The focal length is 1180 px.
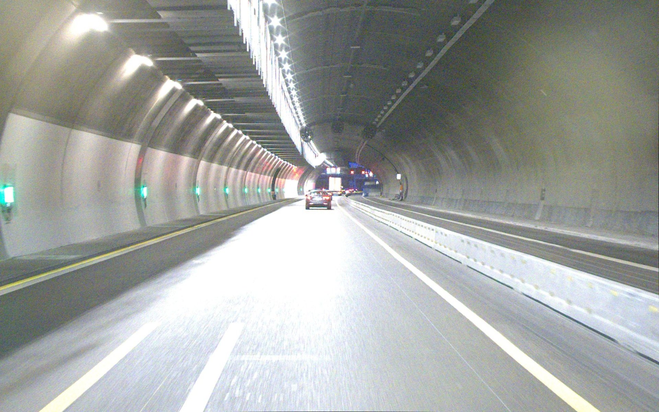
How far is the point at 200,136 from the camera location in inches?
2172

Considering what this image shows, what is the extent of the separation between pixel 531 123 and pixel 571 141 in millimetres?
5973

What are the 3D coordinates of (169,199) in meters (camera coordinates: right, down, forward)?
(-6.52, -0.09, 48.68)

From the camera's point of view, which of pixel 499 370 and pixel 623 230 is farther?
pixel 623 230

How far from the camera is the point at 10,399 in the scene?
836 cm

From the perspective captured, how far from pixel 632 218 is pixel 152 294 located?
85.3 feet

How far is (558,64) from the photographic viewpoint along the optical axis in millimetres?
41043

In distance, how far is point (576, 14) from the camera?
34.2 m

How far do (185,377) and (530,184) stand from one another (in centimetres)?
5171

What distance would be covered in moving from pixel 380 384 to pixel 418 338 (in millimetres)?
2662

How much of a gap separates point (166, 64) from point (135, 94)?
1286 mm

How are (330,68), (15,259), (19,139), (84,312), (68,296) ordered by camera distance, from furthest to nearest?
(330,68) → (19,139) → (15,259) → (68,296) → (84,312)

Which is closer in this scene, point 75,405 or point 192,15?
point 75,405

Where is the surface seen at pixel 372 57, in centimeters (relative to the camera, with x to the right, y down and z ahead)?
(231, -735, 6010)

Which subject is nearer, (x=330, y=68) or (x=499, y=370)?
(x=499, y=370)

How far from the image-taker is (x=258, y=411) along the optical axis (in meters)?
7.98

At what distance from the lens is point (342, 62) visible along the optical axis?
209 ft

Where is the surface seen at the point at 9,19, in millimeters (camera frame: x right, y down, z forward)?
(-5472, -3117, 20215)

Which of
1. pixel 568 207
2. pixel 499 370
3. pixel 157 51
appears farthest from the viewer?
pixel 568 207

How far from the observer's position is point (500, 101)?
186ft

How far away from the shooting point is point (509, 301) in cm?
1562

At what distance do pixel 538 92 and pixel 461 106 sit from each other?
2020 centimetres

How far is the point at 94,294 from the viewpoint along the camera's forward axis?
16.2 m
